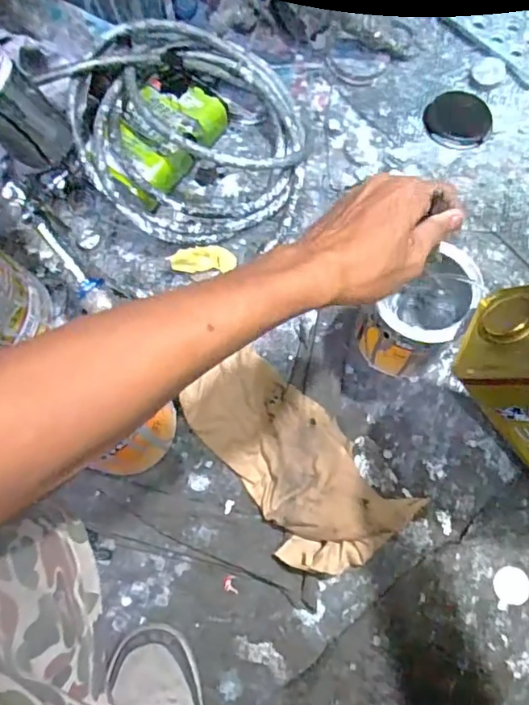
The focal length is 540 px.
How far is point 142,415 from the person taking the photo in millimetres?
265

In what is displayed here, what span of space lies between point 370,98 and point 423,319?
363mm

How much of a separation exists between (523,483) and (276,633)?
1.027 ft

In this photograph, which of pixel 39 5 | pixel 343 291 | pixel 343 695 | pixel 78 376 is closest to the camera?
pixel 78 376

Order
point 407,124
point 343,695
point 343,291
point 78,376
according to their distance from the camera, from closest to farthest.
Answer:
point 78,376, point 343,291, point 343,695, point 407,124

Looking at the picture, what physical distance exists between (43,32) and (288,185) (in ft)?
1.18

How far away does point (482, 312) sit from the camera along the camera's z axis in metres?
0.49

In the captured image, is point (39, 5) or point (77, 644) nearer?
point (77, 644)

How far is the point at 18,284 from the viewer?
604 millimetres

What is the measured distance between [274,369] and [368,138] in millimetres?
360

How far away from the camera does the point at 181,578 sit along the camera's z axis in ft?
1.91

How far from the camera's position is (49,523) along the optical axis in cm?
34.6

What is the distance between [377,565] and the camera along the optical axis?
58.3cm

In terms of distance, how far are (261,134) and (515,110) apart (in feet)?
1.17

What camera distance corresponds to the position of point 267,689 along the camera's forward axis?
1.798 feet

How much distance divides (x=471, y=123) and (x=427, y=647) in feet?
2.18

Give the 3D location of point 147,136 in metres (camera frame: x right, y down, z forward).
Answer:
(-0.147, -0.272, 0.681)

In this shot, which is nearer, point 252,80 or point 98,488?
point 98,488

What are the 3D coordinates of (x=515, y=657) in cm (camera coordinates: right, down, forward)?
(25.5, 30.9, 54.8)

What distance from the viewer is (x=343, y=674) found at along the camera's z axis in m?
0.55

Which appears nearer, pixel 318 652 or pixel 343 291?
pixel 343 291

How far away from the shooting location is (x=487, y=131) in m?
0.75

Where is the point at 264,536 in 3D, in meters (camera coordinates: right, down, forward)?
(0.000, 0.199, 0.583)
